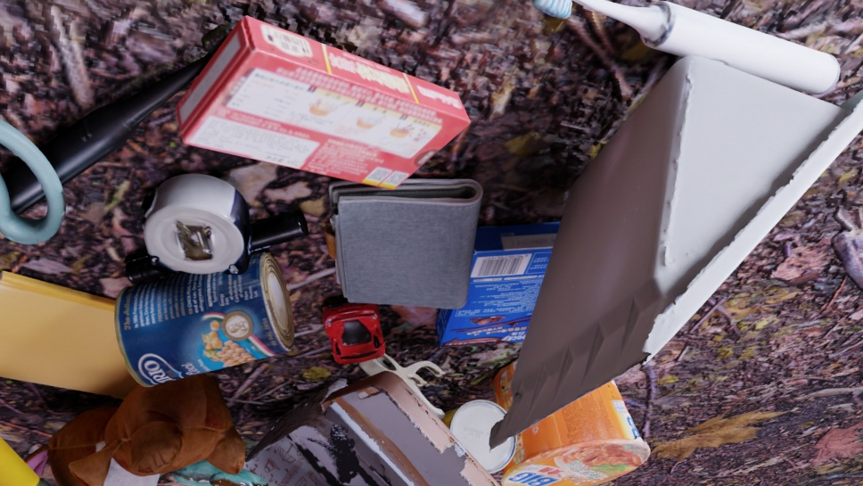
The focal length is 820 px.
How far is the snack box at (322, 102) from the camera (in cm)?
45.8
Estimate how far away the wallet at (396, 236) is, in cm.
58.3
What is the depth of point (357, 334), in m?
0.690
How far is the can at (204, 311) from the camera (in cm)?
59.3
